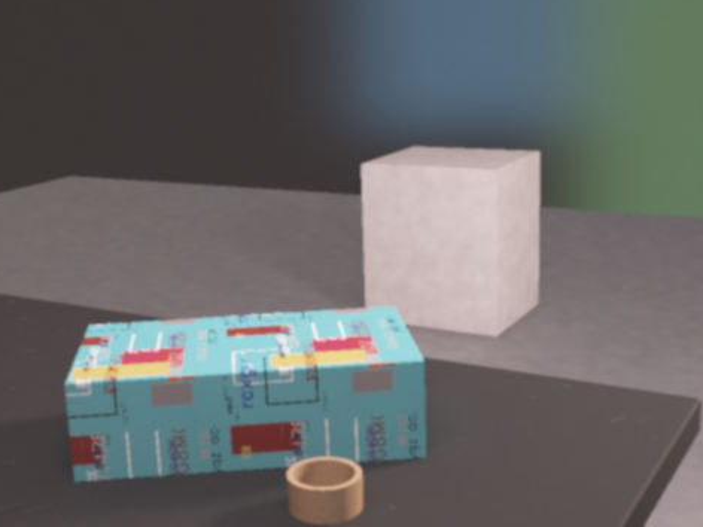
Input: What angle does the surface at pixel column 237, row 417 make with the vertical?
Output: 0°.
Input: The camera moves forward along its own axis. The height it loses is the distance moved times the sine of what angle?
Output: 14°.
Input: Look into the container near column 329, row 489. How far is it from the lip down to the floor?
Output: 2.0 cm.
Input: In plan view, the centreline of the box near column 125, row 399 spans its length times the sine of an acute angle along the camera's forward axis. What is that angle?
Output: 7°.
